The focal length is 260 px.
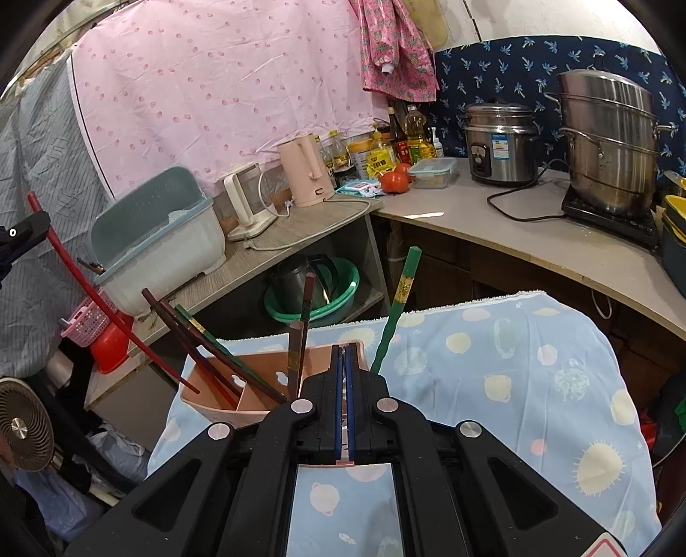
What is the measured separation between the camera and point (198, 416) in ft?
1.158

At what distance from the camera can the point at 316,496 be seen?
0.233 metres

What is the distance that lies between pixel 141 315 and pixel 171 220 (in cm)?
29.2

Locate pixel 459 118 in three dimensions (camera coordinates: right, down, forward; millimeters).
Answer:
(502, -750, 914)

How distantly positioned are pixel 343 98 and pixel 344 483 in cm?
126.0

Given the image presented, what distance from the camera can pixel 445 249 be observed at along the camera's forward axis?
78.3 centimetres

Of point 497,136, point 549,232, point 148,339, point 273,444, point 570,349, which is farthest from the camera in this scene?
point 497,136

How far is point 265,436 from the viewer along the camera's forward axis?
6.2cm

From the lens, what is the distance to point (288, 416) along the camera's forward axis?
2.80 inches

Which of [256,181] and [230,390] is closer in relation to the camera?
[230,390]

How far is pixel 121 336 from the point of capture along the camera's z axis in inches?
23.54

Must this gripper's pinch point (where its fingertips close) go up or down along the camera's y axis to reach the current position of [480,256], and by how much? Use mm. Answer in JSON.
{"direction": "up", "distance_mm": 121}

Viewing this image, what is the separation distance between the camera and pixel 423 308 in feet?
3.524

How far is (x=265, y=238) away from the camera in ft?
2.471

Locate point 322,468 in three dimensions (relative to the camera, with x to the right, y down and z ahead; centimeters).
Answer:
(-2.7, 21.2, 26.1)

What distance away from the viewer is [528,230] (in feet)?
1.555

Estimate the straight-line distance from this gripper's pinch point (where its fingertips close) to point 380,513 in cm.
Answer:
21.3

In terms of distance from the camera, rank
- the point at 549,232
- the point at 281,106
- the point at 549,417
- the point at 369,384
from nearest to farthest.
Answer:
the point at 369,384 → the point at 549,417 → the point at 549,232 → the point at 281,106

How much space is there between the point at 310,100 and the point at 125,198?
0.765 metres

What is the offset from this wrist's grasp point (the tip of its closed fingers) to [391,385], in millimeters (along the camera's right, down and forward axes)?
(57, 86, 186)

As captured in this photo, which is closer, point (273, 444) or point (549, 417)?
point (273, 444)

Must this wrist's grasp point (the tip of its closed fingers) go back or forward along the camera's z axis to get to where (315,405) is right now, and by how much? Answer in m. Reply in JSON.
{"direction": "back", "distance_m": 0.051}

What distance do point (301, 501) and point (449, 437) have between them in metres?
0.270

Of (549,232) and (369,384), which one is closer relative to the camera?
(369,384)

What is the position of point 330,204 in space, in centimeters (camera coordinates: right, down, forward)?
(-4.7, -27.2, 83.4)

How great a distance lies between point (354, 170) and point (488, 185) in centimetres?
51.2

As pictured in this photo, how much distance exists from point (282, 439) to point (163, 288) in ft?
2.352
